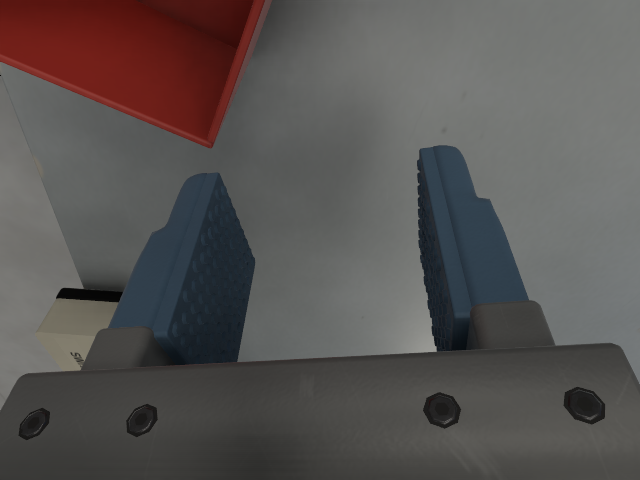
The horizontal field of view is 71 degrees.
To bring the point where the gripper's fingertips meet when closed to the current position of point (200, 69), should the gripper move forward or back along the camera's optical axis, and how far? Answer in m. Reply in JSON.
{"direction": "forward", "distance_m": 0.032}

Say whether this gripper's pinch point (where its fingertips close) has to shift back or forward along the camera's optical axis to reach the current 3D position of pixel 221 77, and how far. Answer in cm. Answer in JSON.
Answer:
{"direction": "forward", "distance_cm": 3.4}

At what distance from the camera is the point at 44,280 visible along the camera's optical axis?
1.572 metres

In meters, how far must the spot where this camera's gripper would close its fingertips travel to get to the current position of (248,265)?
0.030

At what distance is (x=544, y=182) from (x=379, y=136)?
0.088 metres

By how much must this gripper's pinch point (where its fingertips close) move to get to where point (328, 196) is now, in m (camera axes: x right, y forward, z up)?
(0.003, 0.110, 0.015)

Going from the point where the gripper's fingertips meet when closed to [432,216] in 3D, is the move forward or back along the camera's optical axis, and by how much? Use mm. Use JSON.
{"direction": "back", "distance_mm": 34}

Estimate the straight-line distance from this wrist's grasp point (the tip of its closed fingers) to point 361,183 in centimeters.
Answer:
10.6

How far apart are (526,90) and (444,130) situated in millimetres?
37

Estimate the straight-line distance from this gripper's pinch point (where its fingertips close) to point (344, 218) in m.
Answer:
0.121

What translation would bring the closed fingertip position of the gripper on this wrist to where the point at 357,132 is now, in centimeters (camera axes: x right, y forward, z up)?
(1.6, 8.1, 4.3)

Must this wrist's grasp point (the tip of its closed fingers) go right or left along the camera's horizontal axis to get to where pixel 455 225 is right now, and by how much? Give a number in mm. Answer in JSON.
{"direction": "right", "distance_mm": 26}

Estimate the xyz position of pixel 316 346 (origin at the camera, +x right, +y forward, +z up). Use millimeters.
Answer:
(-3, 349, -83)

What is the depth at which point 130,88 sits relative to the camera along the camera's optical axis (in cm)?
13.9

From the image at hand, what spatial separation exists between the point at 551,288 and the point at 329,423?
26.4 centimetres

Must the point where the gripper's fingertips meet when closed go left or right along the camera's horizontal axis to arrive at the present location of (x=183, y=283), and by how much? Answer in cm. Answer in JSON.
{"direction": "left", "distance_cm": 3.1}

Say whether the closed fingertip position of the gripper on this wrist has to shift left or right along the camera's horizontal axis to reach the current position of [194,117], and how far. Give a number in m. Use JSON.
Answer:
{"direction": "left", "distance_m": 0.042}

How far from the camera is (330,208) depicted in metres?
0.247

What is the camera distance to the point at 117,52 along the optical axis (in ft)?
0.484

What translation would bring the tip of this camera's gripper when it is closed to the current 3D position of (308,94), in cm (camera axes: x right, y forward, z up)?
(-0.7, 6.9, 5.7)
